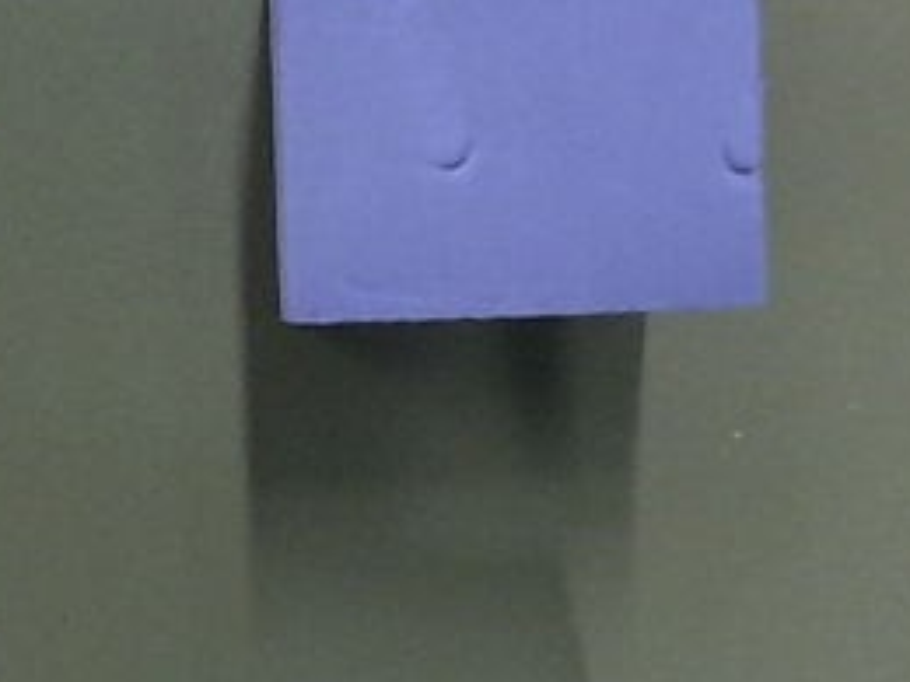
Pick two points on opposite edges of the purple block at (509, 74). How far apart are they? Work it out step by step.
Real size: about 6.1 cm
Edge pixels: (274, 82), (757, 67)
Size in pixels = sqrt((757 - 274)^2 + (82 - 67)^2) = 483 px
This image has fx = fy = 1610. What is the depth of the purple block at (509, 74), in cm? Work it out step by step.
Depth = focal length * real size / size in pixels = 1610 * 6.1 / 483 = 20.3 cm
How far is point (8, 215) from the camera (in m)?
0.261
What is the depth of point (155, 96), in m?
0.261
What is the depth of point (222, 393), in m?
0.262
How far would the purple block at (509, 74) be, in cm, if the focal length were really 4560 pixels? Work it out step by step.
Depth = focal length * real size / size in pixels = 4560 * 6.1 / 483 = 57.6 cm
